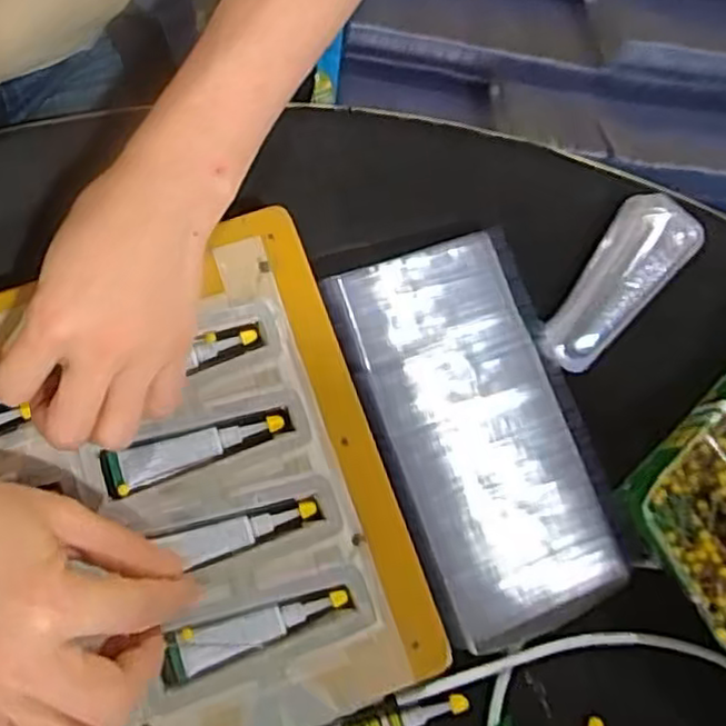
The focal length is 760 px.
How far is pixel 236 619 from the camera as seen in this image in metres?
0.364

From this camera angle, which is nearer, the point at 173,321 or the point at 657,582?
the point at 173,321

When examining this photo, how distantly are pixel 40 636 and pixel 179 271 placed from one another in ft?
0.485

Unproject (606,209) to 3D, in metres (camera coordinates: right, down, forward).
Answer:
(0.130, -0.091, 0.454)

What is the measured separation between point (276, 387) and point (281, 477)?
0.042 m

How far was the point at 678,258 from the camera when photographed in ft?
1.401

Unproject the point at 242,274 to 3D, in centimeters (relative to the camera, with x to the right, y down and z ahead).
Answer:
(-6.2, -4.6, 37.0)

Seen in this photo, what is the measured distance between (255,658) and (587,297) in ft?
0.808

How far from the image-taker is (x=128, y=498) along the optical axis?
1.156 feet

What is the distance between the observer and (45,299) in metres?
0.287

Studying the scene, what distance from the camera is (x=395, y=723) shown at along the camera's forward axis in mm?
398

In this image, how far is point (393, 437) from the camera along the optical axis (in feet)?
1.299

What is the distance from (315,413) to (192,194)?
0.406 ft

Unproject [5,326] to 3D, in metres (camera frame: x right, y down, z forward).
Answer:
(-0.172, -0.017, 0.339)

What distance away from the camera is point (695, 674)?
0.451 m

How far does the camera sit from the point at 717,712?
450 mm

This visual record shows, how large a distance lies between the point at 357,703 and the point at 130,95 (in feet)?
1.187

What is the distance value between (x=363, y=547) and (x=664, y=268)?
0.682ft

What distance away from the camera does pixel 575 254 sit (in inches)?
17.62
